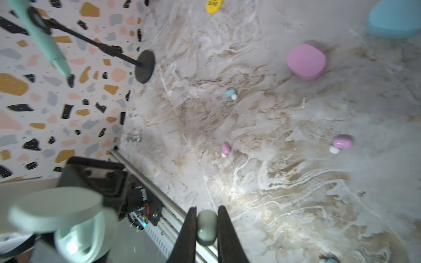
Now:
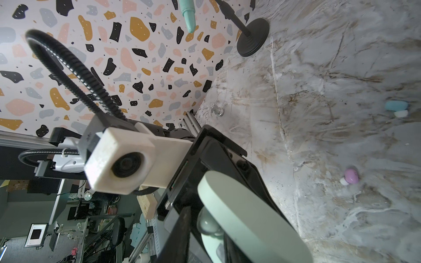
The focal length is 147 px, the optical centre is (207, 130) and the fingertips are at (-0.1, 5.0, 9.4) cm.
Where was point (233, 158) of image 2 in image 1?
[96, 173]
